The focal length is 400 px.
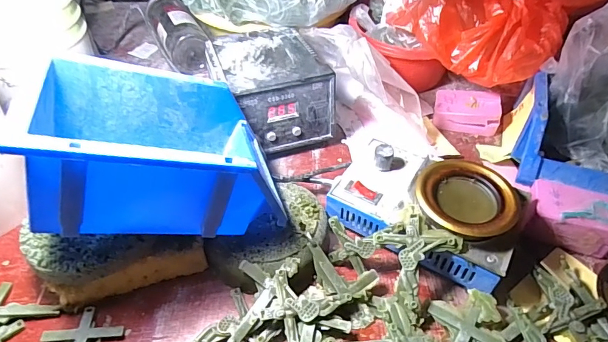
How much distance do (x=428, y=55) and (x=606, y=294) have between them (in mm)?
279

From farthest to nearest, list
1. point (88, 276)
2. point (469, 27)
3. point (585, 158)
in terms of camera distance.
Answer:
1. point (469, 27)
2. point (585, 158)
3. point (88, 276)

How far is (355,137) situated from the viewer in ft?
1.505

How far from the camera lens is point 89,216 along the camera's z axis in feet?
0.839

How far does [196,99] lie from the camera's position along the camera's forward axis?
13.46 inches

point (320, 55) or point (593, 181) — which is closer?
point (593, 181)

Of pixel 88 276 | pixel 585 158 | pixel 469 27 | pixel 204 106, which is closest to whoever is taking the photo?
pixel 88 276

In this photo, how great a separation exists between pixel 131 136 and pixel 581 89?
0.407m

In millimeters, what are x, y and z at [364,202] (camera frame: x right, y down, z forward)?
(52, 27, 342)

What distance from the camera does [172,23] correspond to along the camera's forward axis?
536mm

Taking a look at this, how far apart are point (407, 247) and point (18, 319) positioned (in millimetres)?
306

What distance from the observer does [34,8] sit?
346 millimetres

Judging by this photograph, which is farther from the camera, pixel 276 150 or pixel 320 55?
pixel 320 55

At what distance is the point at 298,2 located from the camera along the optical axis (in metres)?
0.457

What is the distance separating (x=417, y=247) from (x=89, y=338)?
0.255 meters

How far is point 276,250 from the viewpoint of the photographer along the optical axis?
0.318 metres

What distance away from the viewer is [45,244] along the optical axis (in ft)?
0.961

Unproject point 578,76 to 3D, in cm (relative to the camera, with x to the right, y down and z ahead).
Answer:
(25.0, -8.6, 36.2)

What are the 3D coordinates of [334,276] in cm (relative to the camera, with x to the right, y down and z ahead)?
(2.4, 8.4, 31.6)

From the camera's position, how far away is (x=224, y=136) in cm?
37.4

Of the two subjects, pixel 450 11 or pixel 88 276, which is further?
pixel 450 11

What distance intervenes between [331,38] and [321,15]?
0.119 ft

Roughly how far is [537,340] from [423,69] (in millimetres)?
329
